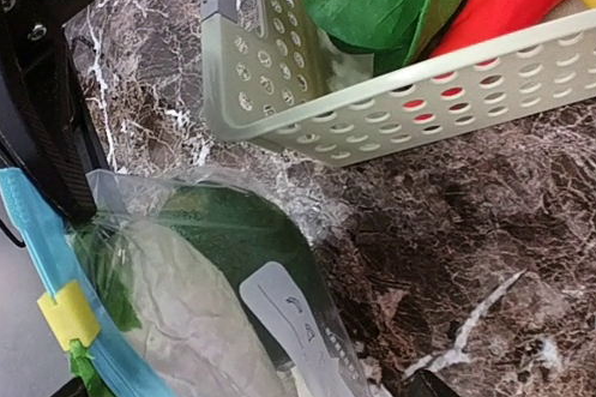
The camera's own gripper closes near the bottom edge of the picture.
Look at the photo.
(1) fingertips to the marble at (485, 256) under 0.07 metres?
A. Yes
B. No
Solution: B
